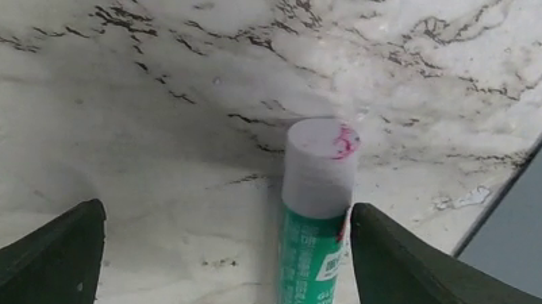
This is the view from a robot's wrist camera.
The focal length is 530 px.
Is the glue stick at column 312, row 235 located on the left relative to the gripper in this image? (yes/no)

no

